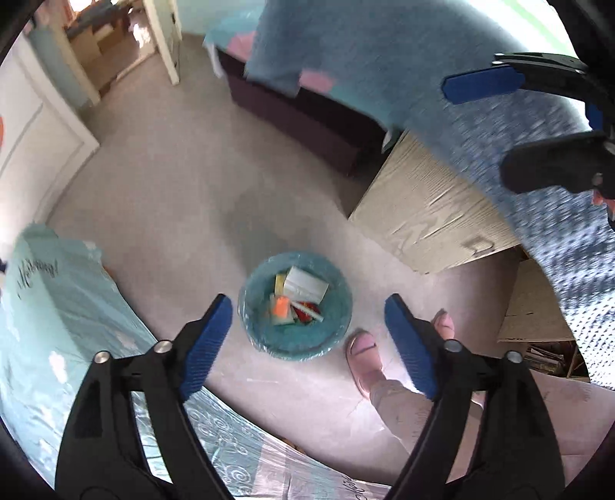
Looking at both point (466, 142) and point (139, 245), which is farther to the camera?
point (139, 245)

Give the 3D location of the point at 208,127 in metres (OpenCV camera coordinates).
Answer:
(-0.447, -0.504, 0.900)

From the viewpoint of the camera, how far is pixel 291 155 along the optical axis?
0.88 meters

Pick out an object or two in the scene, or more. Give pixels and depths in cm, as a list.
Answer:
- wooden cabinet (431, 207): 46.6 cm
- teal trash bin (295, 305): 62.8 cm

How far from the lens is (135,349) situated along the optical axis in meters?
0.44

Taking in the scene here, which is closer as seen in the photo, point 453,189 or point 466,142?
point 466,142

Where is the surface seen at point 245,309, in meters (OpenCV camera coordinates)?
(-0.135, 0.147, 0.477)

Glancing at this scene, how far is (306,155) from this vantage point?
0.89 meters

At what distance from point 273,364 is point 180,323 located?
1.130 feet

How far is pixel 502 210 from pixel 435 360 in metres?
0.28

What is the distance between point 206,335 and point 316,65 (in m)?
0.32

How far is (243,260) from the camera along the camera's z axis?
76.3 cm

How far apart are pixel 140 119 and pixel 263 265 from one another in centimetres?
113.3

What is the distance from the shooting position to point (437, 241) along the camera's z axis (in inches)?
21.48

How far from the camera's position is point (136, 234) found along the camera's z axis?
745mm

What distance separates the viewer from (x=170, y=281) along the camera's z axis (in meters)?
0.72

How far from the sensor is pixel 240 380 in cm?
65.3

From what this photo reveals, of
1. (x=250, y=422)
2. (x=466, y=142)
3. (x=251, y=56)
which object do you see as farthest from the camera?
(x=250, y=422)
